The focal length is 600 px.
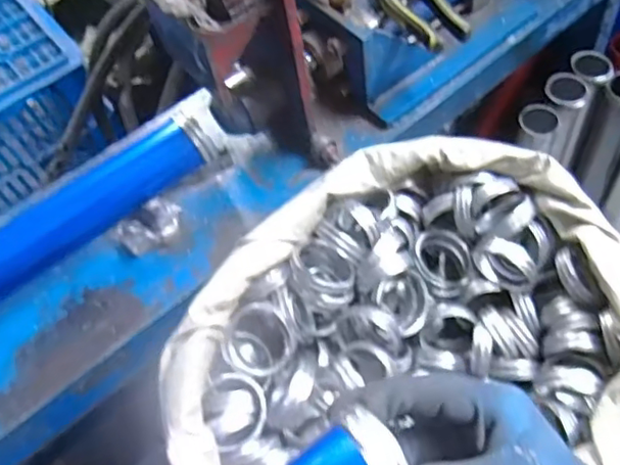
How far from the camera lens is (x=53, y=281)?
57.6 centimetres

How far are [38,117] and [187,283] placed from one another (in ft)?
1.687

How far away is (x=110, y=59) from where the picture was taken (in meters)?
0.779

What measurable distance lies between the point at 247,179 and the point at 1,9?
60.5 centimetres

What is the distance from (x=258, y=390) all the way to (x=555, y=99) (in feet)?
1.811

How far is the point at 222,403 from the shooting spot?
52.9cm

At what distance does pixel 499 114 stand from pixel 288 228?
0.606 m

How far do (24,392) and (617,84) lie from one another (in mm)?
768

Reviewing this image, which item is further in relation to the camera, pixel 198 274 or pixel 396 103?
pixel 396 103

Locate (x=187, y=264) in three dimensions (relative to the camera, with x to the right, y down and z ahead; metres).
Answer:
(-0.109, 0.025, 0.572)

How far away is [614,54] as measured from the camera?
80.8cm

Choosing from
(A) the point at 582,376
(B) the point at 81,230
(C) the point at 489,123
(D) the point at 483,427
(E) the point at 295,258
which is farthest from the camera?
(C) the point at 489,123

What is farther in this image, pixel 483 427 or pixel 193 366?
pixel 193 366

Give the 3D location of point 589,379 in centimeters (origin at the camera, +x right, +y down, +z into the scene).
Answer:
(22.0, 11.3, 47.3)

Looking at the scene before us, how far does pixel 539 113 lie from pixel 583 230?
1.092ft

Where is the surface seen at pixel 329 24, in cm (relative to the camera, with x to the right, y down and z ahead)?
(1.9, -20.1, 56.0)

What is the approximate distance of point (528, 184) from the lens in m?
0.530

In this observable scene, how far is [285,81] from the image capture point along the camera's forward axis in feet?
1.807

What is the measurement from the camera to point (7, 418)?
524 mm

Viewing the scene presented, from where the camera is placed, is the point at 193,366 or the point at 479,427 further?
the point at 193,366

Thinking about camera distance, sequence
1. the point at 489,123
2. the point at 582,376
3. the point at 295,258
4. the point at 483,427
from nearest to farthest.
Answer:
the point at 483,427, the point at 582,376, the point at 295,258, the point at 489,123

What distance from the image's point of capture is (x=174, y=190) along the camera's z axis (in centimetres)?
59.9

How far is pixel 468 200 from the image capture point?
0.545m
